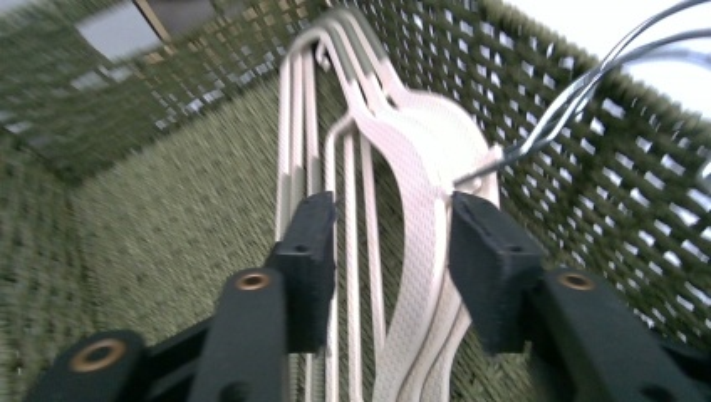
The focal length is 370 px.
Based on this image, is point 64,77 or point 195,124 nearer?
point 64,77

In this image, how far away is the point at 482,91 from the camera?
0.185m

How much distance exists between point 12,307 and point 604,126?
269 mm

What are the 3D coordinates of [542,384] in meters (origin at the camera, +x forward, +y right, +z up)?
(0.065, 0.034, -0.033)

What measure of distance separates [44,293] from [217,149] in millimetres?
140

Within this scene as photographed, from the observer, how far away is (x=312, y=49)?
305mm

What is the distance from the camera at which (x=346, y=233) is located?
23.5 centimetres

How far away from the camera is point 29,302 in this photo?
180 mm

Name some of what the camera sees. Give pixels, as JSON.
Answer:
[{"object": "hangers", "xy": [423, 168]}]

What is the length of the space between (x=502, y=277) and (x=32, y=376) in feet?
0.664

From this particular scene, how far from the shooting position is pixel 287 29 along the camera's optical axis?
0.303 metres

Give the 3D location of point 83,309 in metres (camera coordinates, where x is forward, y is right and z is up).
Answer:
(0.216, -0.164, -0.065)

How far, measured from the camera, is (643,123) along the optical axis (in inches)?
4.79

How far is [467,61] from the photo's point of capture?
0.599 feet

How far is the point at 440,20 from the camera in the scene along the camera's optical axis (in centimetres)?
18.4

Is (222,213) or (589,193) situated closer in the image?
(589,193)

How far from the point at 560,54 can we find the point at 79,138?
313 millimetres

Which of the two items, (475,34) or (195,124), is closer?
(475,34)
